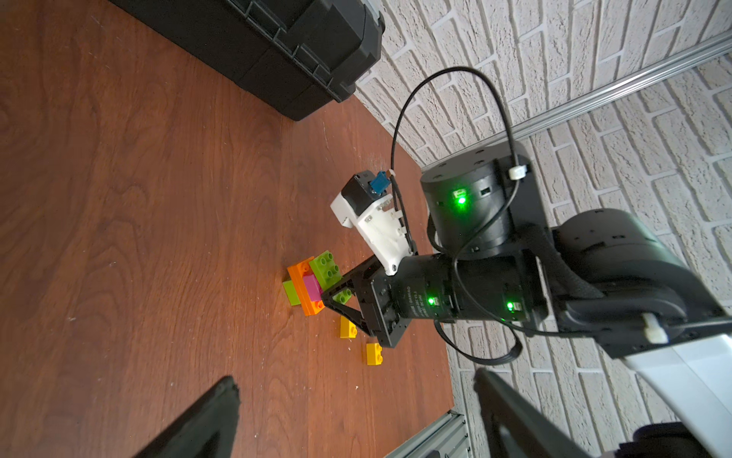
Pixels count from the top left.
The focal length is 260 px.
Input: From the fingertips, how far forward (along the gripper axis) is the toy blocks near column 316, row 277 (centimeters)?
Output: 19.5
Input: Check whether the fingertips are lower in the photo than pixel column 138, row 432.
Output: No.
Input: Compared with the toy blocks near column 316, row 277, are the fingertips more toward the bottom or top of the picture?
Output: Bottom.
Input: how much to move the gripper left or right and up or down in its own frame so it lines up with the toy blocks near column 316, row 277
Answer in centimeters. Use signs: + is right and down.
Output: [-5.4, 9.5]
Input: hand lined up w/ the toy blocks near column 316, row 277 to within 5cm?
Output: No.
